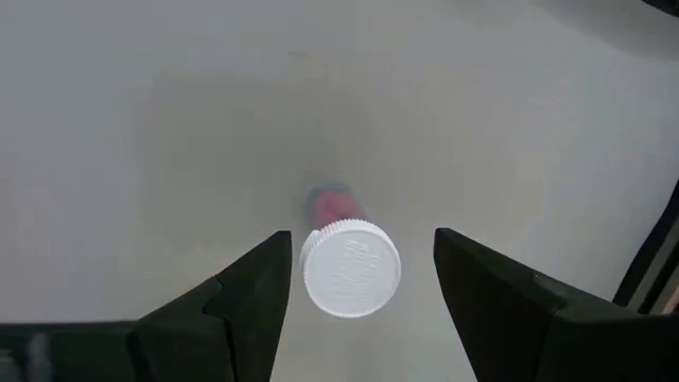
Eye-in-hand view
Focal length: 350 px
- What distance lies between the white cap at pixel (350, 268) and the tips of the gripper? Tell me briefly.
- The separation between the fingertips and the white cap at pixel (350, 268) measures 1.6 cm.
